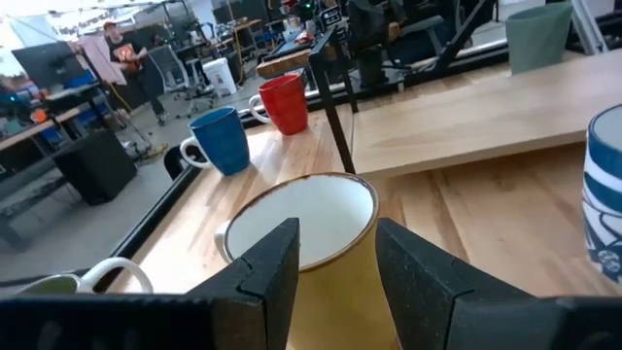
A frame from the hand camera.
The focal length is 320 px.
What planar move lines the claw up with the white handle at [113, 262], no forward motion? Tell me briefly.
=> Adjust 7.5 inches left and 4.4 inches down.
Along the gripper's pointing direction, how far is the fingertip plane from the white handle at [113, 262]? Tell me briefly.
=> 5.5 inches or so.
